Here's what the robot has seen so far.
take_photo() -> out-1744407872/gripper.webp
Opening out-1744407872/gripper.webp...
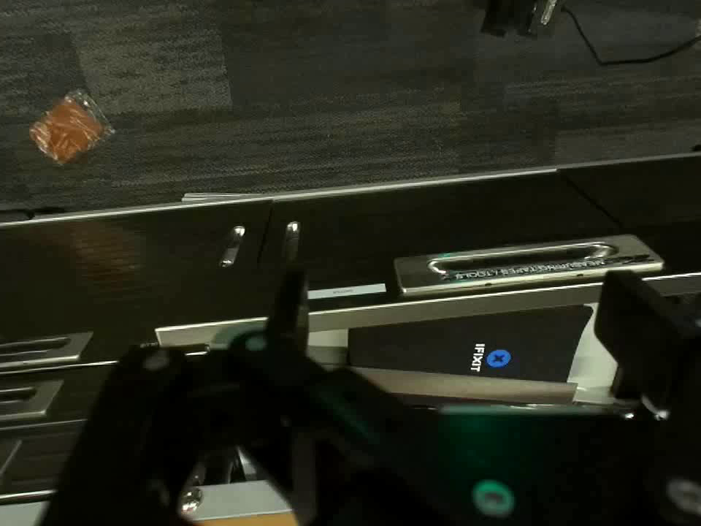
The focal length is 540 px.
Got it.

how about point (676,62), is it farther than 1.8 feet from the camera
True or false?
True
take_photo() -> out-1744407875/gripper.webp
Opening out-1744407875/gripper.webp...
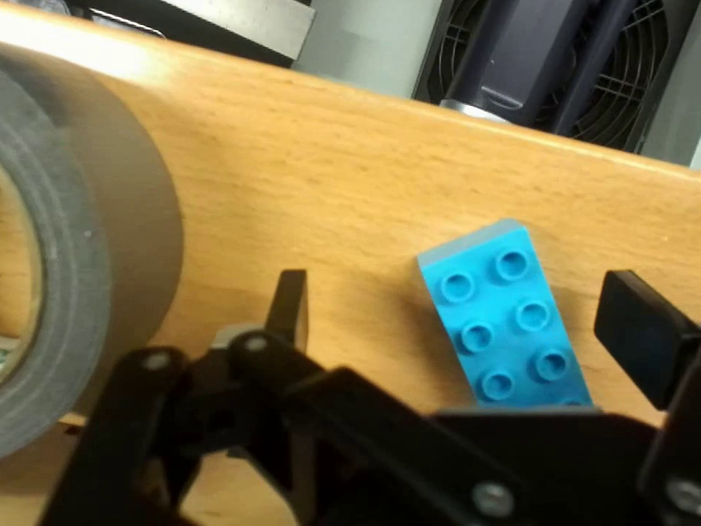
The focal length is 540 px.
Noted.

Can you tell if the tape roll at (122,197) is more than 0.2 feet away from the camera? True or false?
True
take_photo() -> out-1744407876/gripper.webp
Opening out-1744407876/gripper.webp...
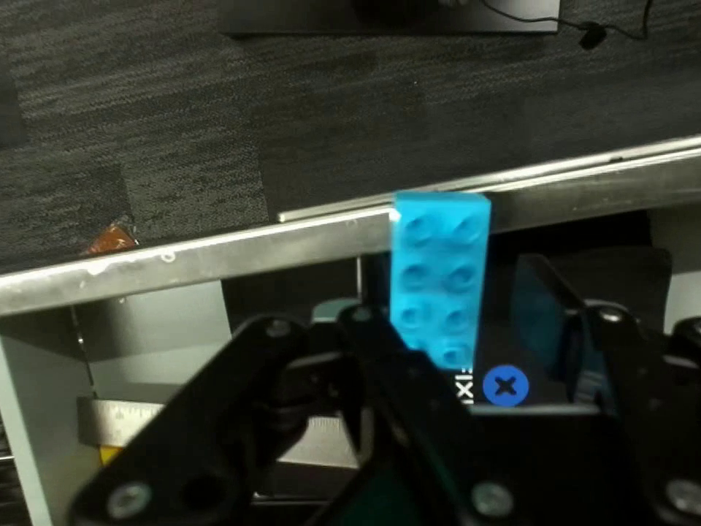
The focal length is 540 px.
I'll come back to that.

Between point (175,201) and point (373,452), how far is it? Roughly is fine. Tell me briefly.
Around 4 feet, point to point.
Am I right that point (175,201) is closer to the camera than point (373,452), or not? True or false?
False
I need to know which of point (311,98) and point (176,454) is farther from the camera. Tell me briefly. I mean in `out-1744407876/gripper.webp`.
Point (311,98).
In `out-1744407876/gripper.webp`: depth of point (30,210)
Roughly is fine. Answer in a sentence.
I'd estimate 4 feet.
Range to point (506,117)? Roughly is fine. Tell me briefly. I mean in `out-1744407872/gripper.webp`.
About 4 feet.
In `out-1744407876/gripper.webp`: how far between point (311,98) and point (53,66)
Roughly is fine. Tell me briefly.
approx 2 feet
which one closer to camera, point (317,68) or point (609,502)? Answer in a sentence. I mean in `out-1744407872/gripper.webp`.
Point (609,502) is nearer the lens.
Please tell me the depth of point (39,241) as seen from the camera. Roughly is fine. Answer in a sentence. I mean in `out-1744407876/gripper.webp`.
The camera is 4 feet from point (39,241).
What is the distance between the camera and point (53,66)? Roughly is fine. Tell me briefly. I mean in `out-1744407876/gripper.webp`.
Approximately 4 feet.
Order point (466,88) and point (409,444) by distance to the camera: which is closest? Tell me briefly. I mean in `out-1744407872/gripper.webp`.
Point (409,444), I think.
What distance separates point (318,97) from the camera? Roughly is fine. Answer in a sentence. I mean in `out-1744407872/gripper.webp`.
That's 4 feet.
